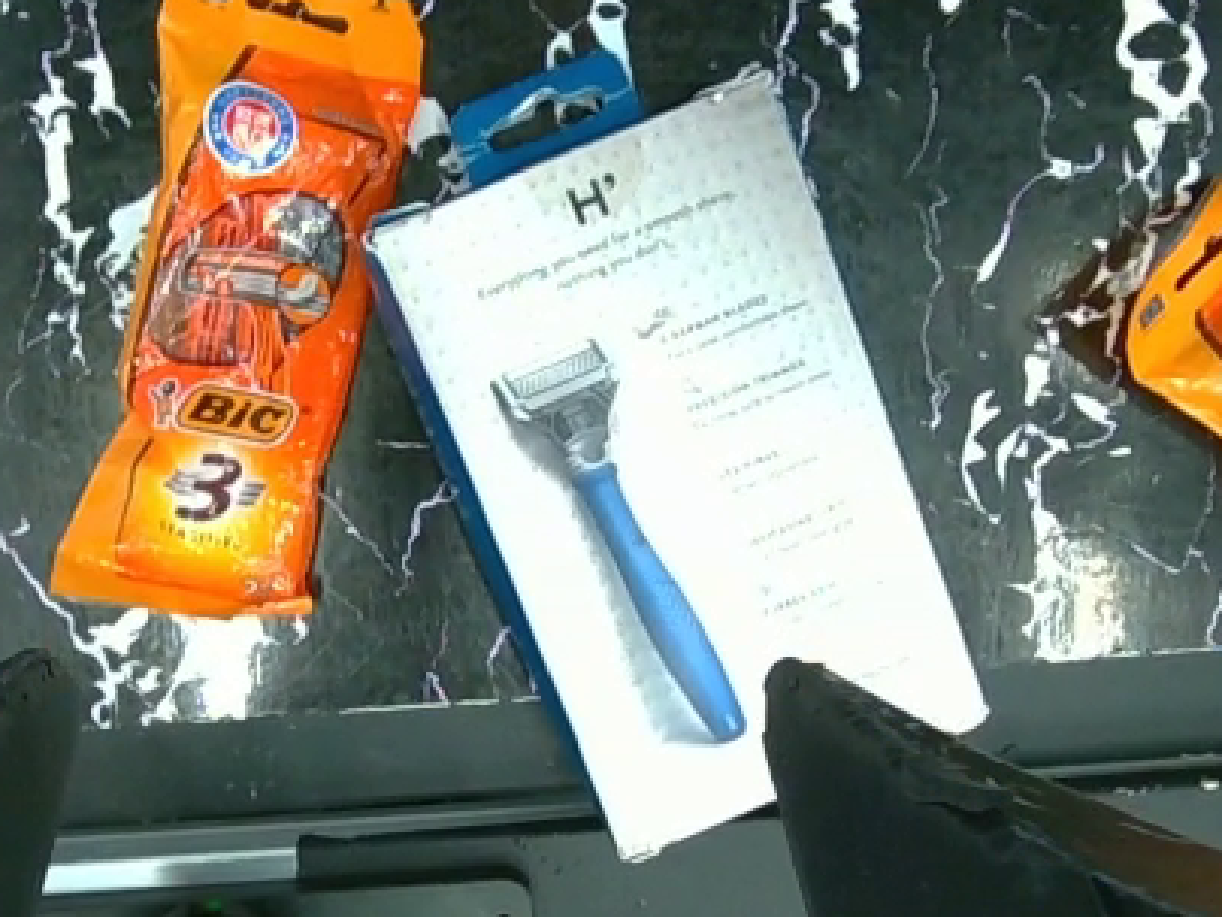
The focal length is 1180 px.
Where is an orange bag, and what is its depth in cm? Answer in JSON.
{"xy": [288, 71], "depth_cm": 31.6}
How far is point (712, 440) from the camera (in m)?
0.31
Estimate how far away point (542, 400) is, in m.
0.31
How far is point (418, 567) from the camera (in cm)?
35.6
